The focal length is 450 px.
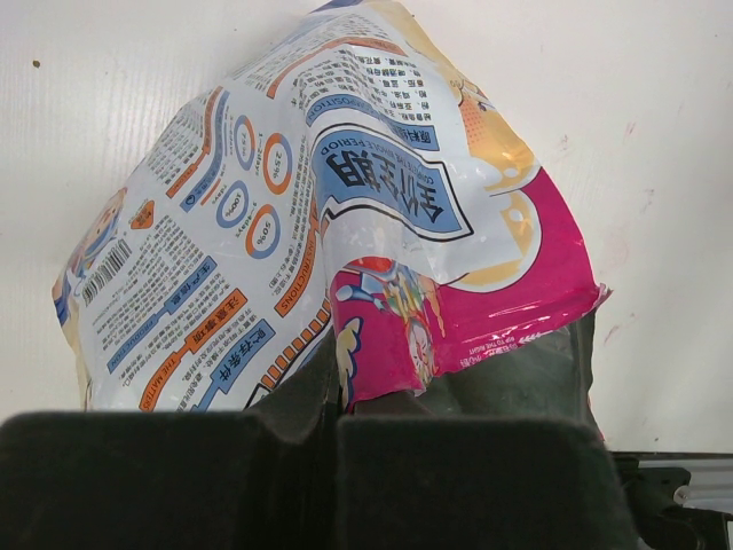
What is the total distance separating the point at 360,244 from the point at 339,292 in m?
0.015

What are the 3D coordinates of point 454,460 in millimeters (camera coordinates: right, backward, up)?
(6, -32, -13)

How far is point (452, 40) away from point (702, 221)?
0.377 m

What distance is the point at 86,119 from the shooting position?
1.175ft

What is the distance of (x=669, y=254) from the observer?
20.97 inches

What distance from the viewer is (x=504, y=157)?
0.187 metres

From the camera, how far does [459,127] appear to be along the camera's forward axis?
0.619 feet

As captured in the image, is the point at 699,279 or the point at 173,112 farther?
the point at 699,279

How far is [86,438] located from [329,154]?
0.121 m

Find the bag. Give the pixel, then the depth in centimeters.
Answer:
(345, 206), 13.0 centimeters

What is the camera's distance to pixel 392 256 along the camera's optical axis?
5.12 inches

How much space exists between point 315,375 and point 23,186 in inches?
14.96

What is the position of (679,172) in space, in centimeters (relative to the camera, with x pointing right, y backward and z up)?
(35.9, -51.3, 12.5)

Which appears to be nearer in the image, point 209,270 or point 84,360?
point 209,270

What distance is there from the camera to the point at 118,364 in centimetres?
21.5

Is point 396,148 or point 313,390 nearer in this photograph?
point 313,390

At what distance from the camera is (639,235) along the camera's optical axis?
0.516 metres

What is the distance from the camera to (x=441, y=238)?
0.544 ft
